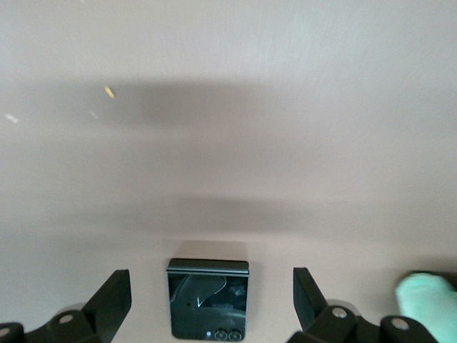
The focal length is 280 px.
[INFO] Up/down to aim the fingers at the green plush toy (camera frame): down
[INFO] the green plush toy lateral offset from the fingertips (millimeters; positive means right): 168
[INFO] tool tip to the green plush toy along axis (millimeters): 49
